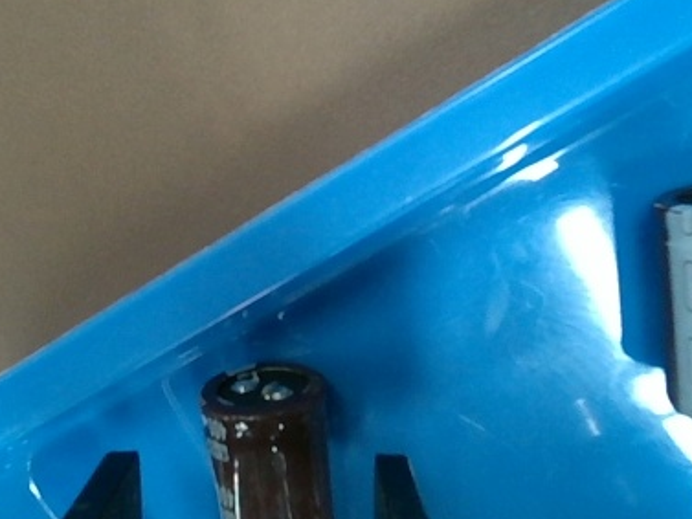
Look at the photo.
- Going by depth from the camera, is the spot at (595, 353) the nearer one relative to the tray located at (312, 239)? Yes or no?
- no
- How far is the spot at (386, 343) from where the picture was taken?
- Estimated at 17.2 centimeters.
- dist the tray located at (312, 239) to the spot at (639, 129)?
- The distance is about 7.8 centimeters.
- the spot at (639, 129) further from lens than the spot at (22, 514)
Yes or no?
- no
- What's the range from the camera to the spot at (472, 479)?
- Approximately 18.0 centimeters.
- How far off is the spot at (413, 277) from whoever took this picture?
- 16.7 centimeters.
